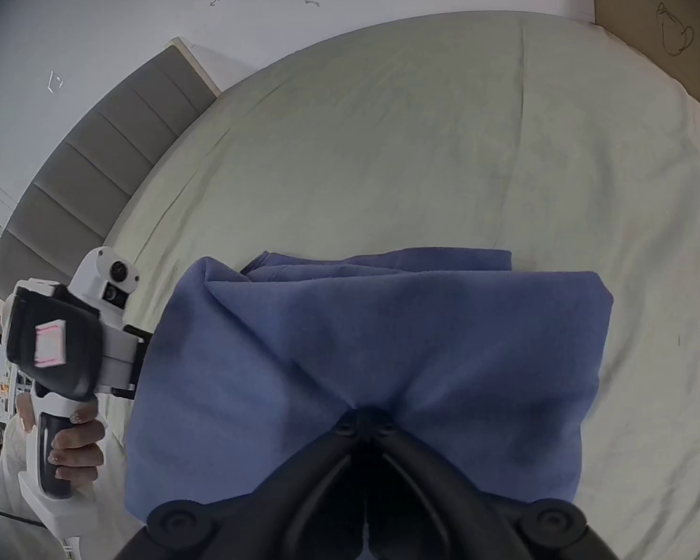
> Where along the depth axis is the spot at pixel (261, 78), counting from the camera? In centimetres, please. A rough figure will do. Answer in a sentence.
The spot at pixel (261, 78) appears at a camera distance of 68 centimetres.
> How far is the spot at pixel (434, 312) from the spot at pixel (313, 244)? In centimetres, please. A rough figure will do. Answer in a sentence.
The spot at pixel (434, 312) and the spot at pixel (313, 244) sit about 11 centimetres from each other.
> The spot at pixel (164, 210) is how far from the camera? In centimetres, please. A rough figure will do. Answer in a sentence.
The distance from the camera to the spot at pixel (164, 210) is 38 centimetres.
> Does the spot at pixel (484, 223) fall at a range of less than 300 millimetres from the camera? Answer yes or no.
yes
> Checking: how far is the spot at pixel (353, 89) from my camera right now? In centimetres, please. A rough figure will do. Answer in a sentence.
The spot at pixel (353, 89) is at a depth of 32 centimetres.
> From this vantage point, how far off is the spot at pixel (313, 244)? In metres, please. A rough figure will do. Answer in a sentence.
Relative to the camera, the spot at pixel (313, 244) sits at a depth of 0.19 metres.
